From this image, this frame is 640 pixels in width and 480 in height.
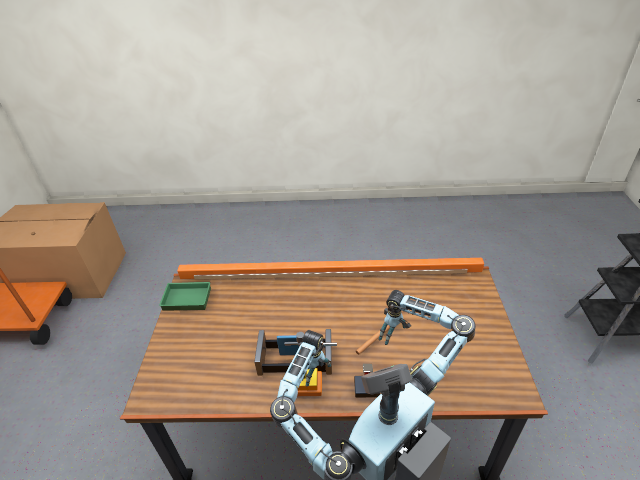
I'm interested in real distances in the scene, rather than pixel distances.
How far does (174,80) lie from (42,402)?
2.886m

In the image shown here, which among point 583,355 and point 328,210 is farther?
point 328,210

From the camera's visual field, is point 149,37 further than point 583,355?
Yes

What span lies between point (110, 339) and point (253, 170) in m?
2.179

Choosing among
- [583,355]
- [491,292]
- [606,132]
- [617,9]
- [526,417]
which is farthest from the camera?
[606,132]

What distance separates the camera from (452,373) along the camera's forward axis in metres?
2.240

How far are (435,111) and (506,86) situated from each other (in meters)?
0.667

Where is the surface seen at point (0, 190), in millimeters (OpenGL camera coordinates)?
(-3069, 476, -4302)

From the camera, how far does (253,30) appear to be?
3.886 meters

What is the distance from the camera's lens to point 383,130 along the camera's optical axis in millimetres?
4472

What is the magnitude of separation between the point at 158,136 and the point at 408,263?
3.063 metres

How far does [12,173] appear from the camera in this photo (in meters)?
4.469

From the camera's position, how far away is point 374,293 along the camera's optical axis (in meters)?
2.681

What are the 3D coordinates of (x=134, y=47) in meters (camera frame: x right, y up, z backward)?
(-1.652, 1.714, -3.988)

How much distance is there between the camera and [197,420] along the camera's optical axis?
7.064 feet

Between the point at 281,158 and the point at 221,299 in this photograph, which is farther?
the point at 281,158

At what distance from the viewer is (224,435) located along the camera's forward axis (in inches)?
115.12

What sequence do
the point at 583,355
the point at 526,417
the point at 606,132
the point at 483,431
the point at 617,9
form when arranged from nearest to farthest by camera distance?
the point at 526,417 < the point at 483,431 < the point at 583,355 < the point at 617,9 < the point at 606,132

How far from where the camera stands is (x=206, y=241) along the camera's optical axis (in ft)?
14.686

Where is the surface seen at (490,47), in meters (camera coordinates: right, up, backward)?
(1.506, 1.700, -3.955)

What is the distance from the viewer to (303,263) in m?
2.793

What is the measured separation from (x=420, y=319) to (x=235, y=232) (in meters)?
2.555

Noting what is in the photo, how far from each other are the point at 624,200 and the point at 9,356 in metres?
5.899
